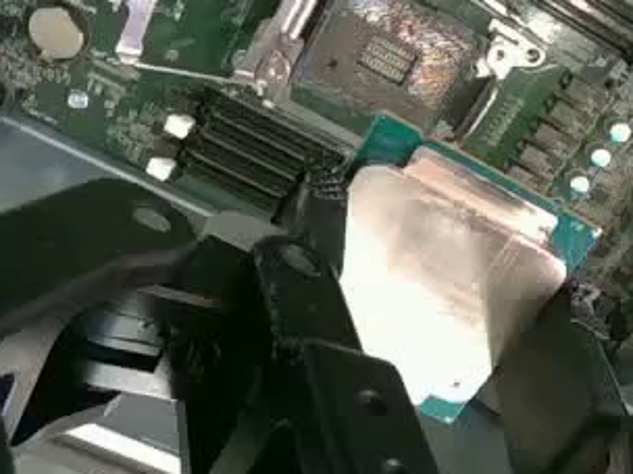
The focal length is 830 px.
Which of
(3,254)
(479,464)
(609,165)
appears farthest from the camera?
(609,165)

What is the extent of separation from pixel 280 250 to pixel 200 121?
227mm

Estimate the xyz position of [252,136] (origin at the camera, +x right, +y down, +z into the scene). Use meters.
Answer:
(-0.025, -0.040, 0.339)

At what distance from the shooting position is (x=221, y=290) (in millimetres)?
110

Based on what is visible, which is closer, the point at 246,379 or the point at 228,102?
the point at 246,379

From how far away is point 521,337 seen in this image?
0.484 feet

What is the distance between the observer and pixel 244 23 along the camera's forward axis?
0.319 m

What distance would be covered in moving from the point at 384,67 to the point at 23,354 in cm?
25.1

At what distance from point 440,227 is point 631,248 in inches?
9.30

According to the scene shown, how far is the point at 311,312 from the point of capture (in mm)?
101

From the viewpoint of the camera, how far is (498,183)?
14.6 centimetres

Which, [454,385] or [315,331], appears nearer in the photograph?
[315,331]

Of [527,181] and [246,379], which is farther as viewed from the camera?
[527,181]

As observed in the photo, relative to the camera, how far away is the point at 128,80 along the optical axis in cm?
33.4

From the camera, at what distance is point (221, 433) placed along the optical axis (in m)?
0.101

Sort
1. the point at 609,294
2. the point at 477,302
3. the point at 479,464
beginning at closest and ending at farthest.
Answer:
1. the point at 477,302
2. the point at 479,464
3. the point at 609,294

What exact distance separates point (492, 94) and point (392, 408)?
0.820ft

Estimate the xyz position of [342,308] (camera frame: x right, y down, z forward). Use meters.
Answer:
(0.003, 0.009, 0.105)

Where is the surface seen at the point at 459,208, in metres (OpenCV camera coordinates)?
(0.025, -0.005, 0.142)

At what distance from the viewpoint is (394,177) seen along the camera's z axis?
14.1cm

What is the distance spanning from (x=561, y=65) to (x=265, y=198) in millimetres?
130

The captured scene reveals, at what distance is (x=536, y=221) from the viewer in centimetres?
14.7

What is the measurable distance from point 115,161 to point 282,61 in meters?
0.085
